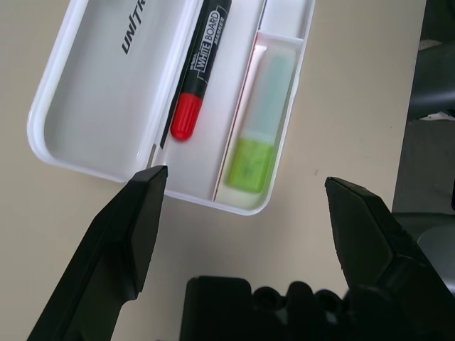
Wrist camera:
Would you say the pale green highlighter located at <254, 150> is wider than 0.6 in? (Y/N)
Y
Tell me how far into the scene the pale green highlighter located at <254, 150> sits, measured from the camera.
7.6 in
